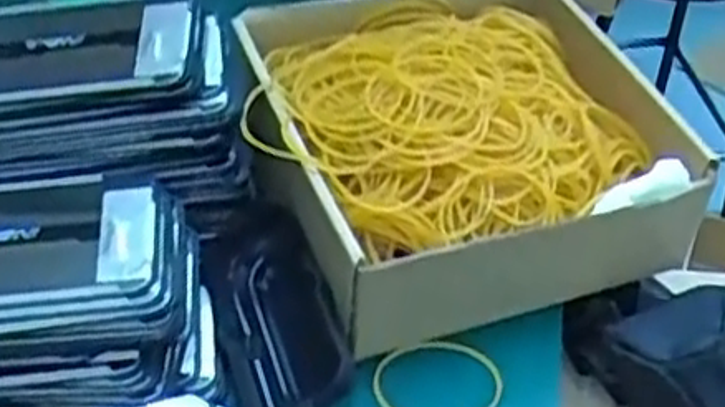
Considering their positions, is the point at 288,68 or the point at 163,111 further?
the point at 288,68

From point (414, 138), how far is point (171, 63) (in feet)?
0.37

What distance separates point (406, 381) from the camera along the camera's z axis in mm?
485

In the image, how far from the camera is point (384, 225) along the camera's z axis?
474 mm

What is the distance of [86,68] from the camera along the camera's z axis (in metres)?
0.49

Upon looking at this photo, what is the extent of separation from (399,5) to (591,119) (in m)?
0.13

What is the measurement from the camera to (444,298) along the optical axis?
0.48 metres

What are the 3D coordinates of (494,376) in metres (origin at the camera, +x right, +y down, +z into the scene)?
(0.061, 0.081, 0.485)

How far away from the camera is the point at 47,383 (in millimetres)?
443

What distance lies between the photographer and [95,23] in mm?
509

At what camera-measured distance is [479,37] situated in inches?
21.72

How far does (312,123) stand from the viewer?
0.50 meters

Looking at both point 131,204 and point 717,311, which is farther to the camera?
point 717,311

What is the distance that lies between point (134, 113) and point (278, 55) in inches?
4.88

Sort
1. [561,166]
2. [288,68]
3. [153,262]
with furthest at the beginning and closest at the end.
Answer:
1. [288,68]
2. [561,166]
3. [153,262]

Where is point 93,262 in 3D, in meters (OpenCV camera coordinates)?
(-0.111, 0.025, 0.442)

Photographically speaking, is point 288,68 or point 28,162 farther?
point 288,68

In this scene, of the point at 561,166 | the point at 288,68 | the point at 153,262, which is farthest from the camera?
the point at 288,68

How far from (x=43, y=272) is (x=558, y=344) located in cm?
24.7

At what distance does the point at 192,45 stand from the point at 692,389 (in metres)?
0.28

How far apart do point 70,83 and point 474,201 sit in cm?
19.1

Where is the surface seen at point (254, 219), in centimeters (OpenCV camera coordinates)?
(-5.2, 0.8, 51.1)

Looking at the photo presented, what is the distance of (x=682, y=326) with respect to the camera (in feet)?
1.68
